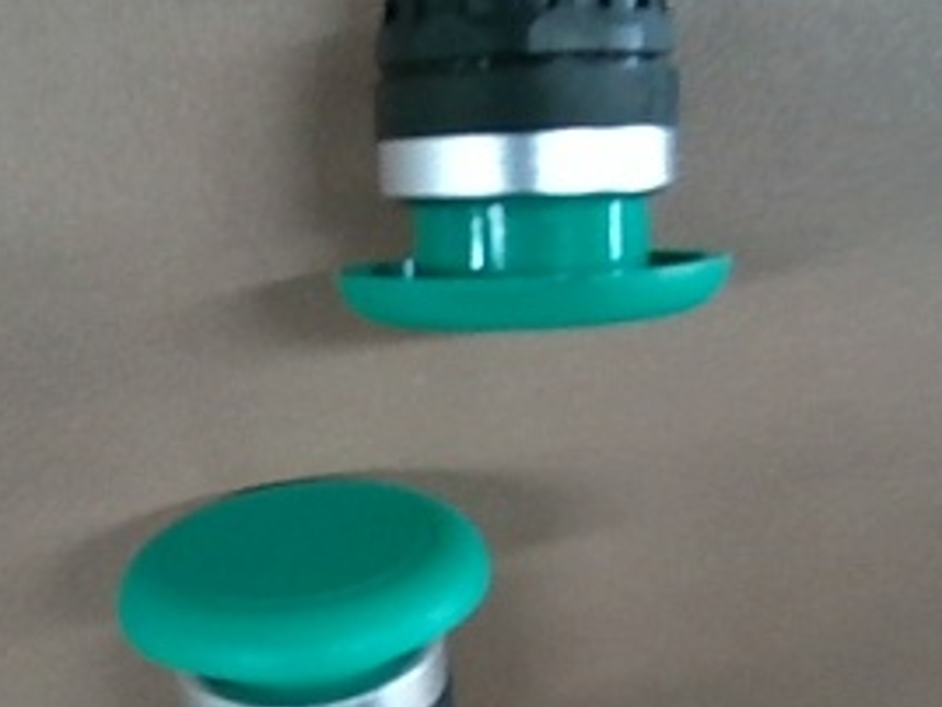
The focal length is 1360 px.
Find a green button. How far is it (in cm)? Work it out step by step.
Pixel: (288, 593)
Endpoints: (120, 591), (485, 591)
Size in the image = 485 - 120 = 365 px
Physical size: about 3.9 cm
Distance = focal length * physical size / size in the image = 1360 * 3.9 / 365 = 14.5 cm
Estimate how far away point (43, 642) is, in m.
0.162
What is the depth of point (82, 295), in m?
0.151
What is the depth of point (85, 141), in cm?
14.6
